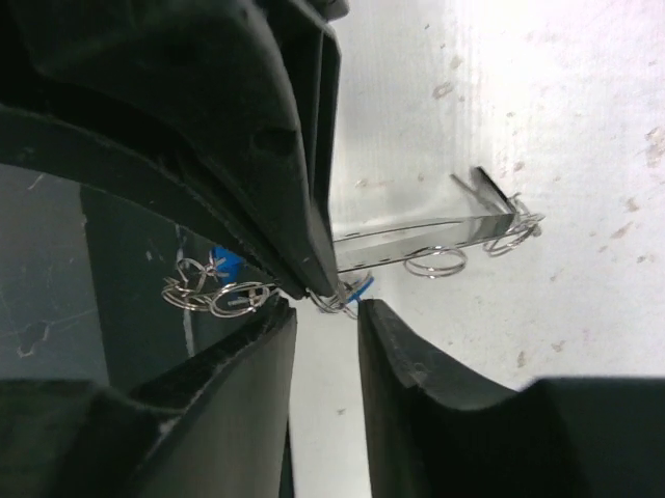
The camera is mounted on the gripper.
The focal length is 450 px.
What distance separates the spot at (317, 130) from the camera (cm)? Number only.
13.8
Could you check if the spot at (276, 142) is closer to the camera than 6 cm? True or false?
false
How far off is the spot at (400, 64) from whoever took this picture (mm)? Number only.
264
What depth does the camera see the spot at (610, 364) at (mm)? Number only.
279
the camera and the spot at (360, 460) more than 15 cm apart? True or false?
true
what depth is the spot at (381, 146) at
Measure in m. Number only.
0.275
